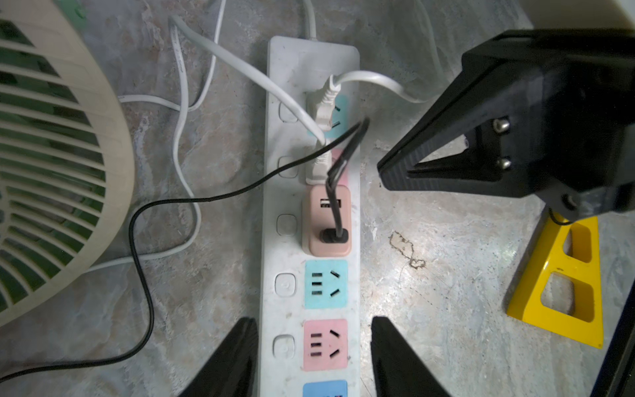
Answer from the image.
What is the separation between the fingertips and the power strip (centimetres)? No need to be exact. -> 8
